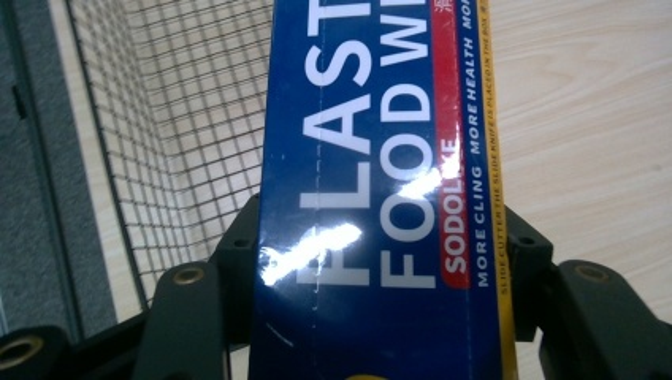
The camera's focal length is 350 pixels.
Quick one: depth of the box seen at x=381, y=181? No need to be exact. Reply in plain English. Answer: The picture puts the box seen at x=381, y=181 at a depth of 70 mm.
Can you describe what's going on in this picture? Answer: A black robotic gripper is holding a shiny, mostly blue box with large white lettering that includes the word FOOD. Behind it are a dark wire mesh basket and a pale wood-grain surface. A strip of grey, carpet-like floor shows at the left.
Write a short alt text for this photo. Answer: A black gripper holds a blue food wrap box beside a wire mesh basket.
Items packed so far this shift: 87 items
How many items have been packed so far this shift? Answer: So far, 87 items have been packed this shift.
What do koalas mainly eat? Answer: Koalas mainly eat eucalyptus leaves.
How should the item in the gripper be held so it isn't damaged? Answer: Firmly but gently, without crushing it
